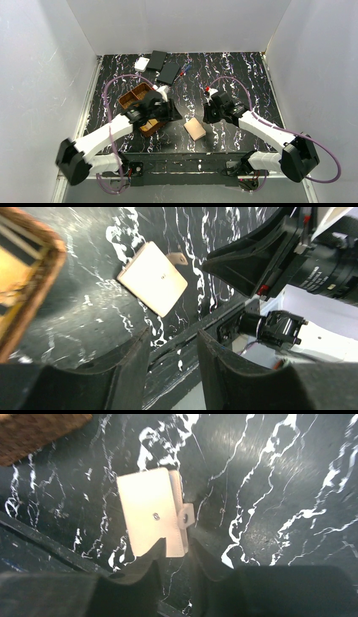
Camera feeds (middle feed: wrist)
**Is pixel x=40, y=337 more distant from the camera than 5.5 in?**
yes

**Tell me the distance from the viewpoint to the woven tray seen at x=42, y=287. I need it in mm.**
Estimated at 155 mm.

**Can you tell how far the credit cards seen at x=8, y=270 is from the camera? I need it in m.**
Somewhere near 0.179 m.

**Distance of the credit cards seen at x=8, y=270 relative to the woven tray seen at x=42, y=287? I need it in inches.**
About 2.4 in apart.

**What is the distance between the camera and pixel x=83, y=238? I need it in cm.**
Maybe 23.1 cm.

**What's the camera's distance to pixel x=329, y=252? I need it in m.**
That's 0.178 m.

